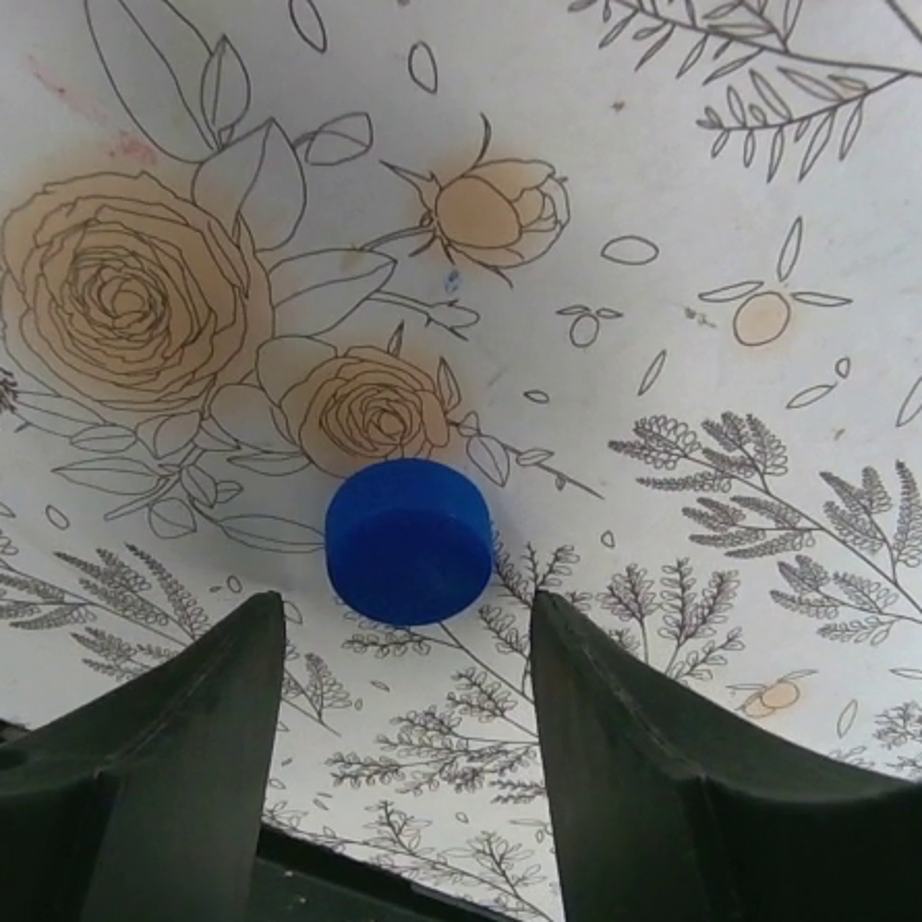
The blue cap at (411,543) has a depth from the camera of 5.4 inches.
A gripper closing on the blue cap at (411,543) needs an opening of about 1.1 inches.
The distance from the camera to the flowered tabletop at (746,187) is 4.6 inches.
